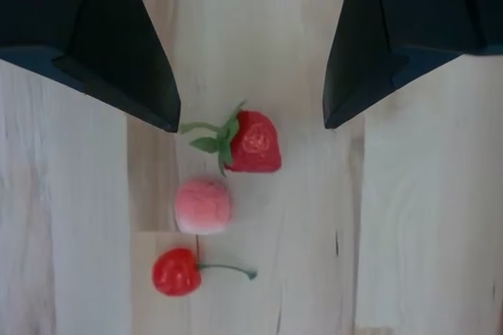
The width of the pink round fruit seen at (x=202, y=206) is 1.1 inches.
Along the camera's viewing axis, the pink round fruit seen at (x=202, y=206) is 6.0 inches out.
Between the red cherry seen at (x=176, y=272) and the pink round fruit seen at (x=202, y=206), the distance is 1.5 inches.
